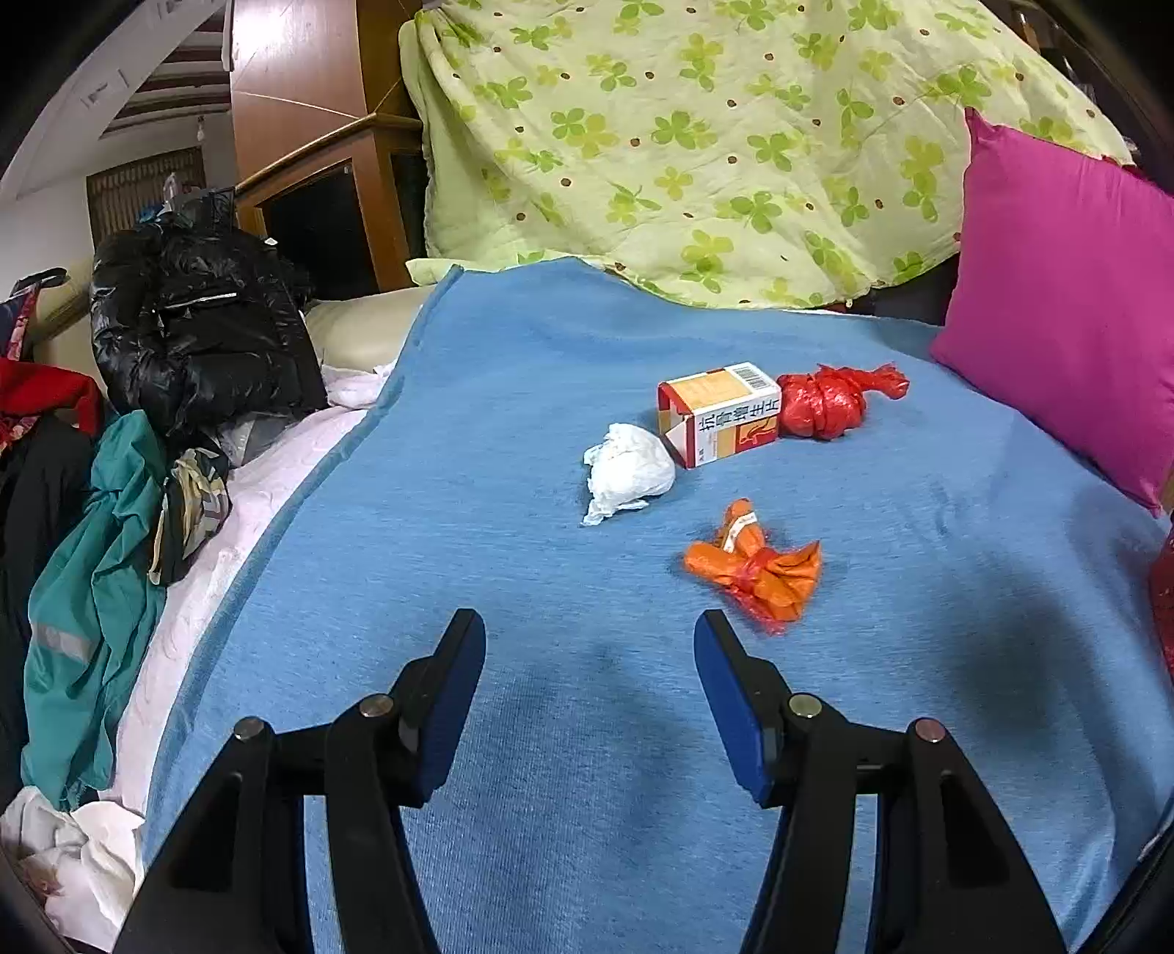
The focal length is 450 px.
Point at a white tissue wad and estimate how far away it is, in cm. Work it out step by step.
Position in the image: (633, 468)
Opposite edges: (628, 509), (630, 425)
Span in pixels = sqrt((630 - 628)^2 + (509 - 425)^2) = 84 px
Physical span ≈ 5.4 cm
Distance = focal length * physical span / span in pixels = 450 * 5.4 / 84 = 28.9 cm
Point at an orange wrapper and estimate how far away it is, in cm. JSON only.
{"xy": [772, 584], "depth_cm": 20.2}
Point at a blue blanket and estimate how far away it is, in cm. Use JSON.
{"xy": [560, 823], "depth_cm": 15.0}
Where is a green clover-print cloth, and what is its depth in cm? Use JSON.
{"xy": [752, 153], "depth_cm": 66.4}
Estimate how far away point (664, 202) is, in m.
0.719
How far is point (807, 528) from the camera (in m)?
0.255
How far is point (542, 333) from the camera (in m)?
0.508
